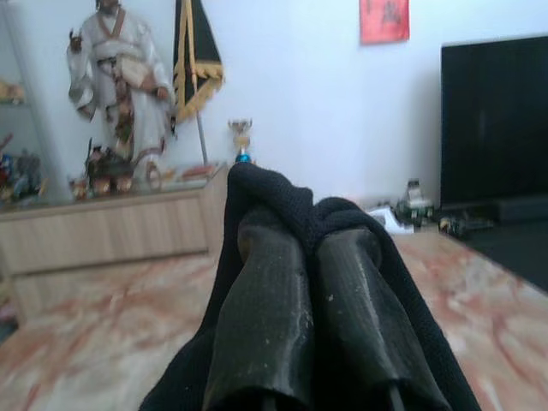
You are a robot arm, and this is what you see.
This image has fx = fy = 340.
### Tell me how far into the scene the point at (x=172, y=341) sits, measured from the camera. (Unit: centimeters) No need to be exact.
51

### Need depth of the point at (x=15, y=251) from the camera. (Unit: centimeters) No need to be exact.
97

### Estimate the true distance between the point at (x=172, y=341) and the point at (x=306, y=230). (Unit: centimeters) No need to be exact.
49

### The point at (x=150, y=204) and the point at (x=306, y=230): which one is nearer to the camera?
point at (x=306, y=230)

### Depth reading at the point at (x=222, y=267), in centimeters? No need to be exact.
12

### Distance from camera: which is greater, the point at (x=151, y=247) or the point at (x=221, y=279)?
point at (x=151, y=247)

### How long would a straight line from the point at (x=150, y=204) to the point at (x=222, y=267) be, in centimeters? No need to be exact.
89

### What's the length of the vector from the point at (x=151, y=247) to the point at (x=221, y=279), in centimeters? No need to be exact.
93

